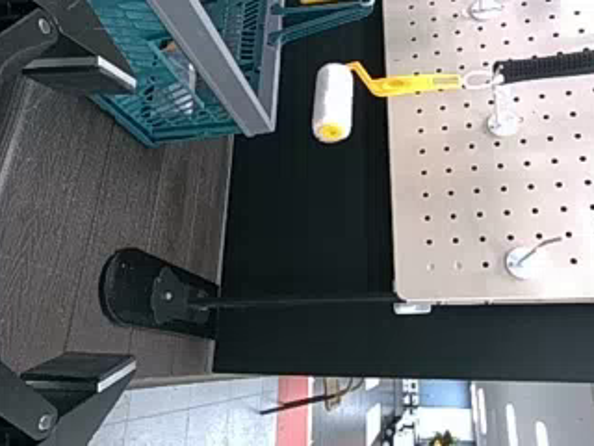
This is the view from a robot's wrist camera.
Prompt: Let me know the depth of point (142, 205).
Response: about 46.9 centimeters

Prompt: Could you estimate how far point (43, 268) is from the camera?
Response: about 34.9 centimeters

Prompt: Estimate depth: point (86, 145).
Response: about 39.7 centimeters

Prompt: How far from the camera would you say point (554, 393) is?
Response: about 245.6 centimeters

